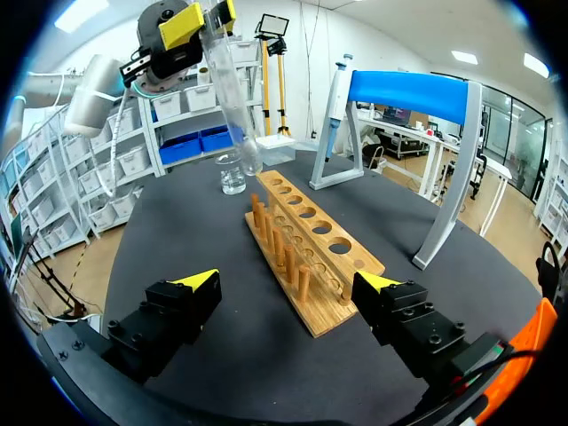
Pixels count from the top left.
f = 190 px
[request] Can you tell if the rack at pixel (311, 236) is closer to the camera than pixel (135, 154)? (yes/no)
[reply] yes
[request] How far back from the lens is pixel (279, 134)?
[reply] 642 mm
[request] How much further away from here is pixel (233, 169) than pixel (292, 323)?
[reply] 220 mm
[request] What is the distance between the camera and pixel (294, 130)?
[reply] 2478 mm
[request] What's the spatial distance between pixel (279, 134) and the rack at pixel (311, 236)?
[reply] 550 mm
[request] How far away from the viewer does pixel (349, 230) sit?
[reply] 305 mm
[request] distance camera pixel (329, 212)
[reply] 350 mm
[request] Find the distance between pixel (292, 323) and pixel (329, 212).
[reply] 221 mm
